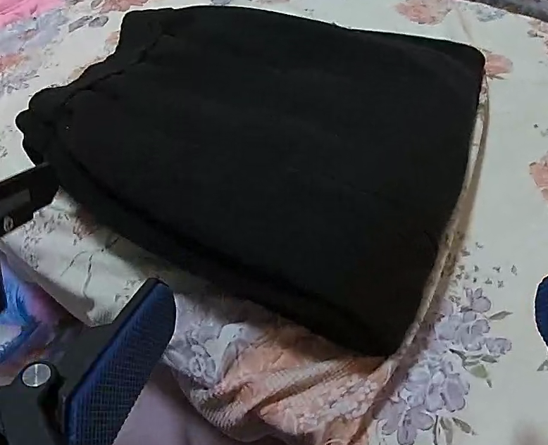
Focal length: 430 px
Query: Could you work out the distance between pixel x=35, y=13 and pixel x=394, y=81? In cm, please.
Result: 82.3 cm
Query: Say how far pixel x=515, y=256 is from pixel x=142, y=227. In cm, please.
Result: 20.8 cm
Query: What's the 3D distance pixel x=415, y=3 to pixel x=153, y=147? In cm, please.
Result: 46.9 cm
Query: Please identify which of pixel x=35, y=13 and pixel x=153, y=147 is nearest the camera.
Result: pixel x=153, y=147
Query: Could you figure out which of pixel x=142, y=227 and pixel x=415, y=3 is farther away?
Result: pixel x=415, y=3
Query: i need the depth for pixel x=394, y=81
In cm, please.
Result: 26.6 cm
